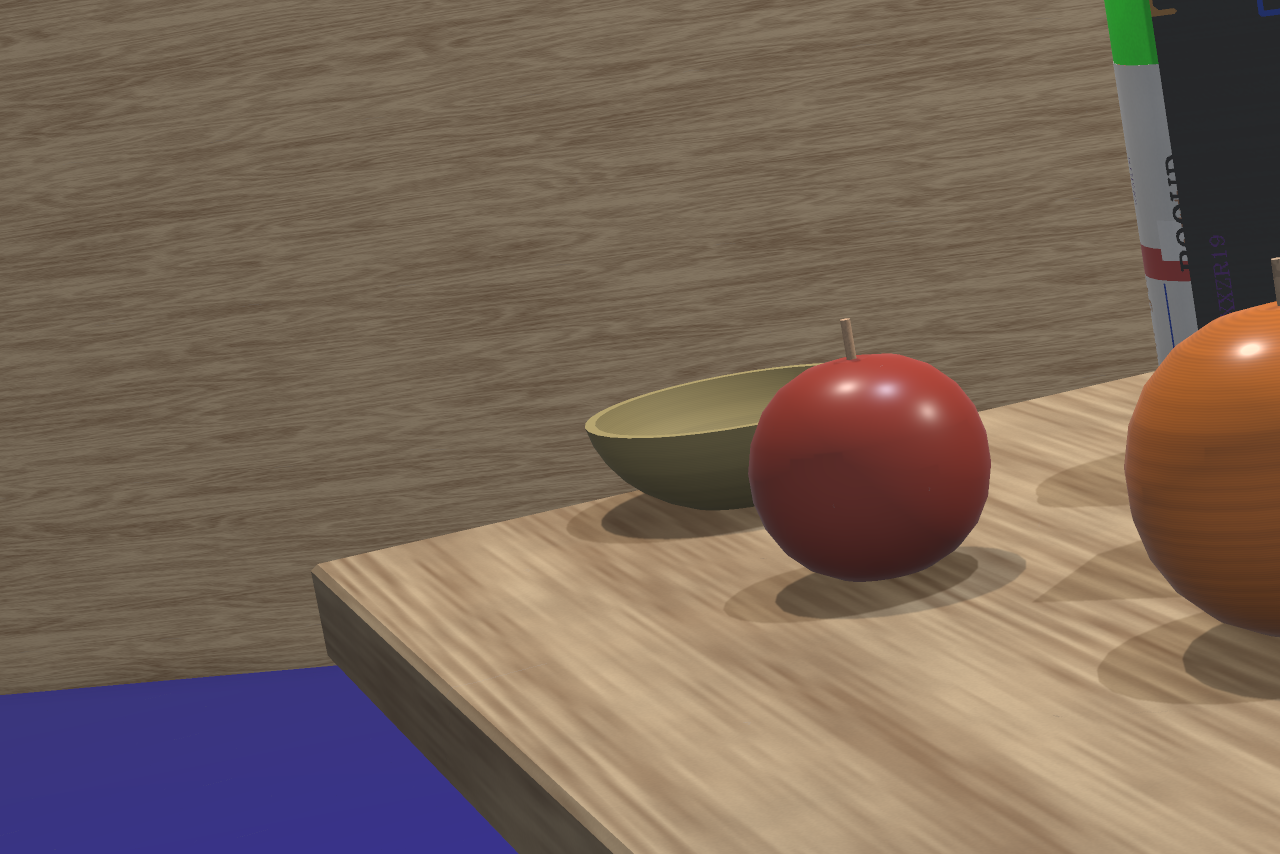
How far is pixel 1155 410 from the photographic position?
0.730 meters

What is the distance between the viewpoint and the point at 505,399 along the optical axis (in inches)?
174.54

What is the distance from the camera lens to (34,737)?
14.766ft

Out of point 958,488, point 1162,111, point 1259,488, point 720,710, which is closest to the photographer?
point 1259,488

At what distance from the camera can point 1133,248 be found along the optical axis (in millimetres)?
4127

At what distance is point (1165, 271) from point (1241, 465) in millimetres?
219

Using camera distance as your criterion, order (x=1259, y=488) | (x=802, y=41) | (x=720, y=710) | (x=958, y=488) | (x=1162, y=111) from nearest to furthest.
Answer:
(x=1259, y=488), (x=720, y=710), (x=958, y=488), (x=1162, y=111), (x=802, y=41)

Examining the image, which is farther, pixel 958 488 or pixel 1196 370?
pixel 958 488

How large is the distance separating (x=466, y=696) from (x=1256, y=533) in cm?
20.8

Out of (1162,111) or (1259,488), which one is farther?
(1162,111)

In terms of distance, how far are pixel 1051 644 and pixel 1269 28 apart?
158 millimetres

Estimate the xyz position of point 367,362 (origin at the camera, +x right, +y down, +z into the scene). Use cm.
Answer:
(-35.7, -8.5, 448.4)

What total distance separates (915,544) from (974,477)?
23mm

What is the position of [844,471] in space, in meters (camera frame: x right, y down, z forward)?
(0.050, 0.011, 0.835)

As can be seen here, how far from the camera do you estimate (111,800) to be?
4.120m

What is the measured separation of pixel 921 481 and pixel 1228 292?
87 mm

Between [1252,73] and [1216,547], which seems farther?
[1252,73]

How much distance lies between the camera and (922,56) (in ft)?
13.634

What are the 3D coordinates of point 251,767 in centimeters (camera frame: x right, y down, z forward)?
(-47.2, 41.4, 415.6)

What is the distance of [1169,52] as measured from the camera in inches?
32.38

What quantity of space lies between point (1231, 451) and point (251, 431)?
390.2cm

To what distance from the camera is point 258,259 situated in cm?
450.0

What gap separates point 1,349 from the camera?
15.265ft
